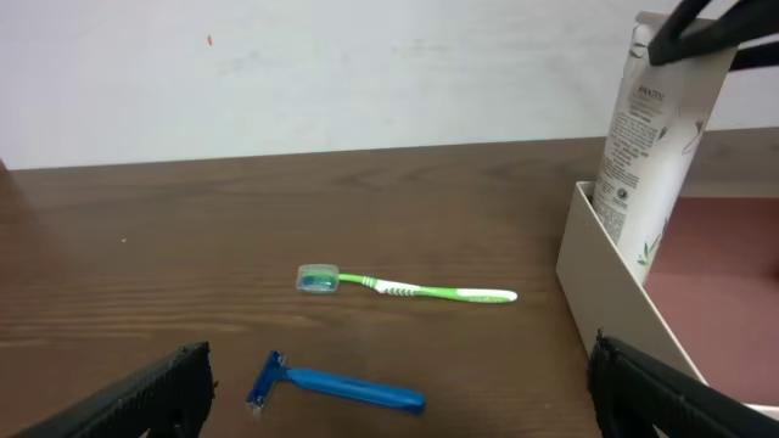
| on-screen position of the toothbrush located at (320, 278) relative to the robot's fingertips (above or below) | above |
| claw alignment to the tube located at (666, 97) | right: 15.2 centimetres; up: 3.8 centimetres |
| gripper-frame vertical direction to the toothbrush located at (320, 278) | down |
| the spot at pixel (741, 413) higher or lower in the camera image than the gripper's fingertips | lower |
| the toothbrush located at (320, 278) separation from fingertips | 25.7 centimetres |
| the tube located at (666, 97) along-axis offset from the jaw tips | 15.3 centimetres |
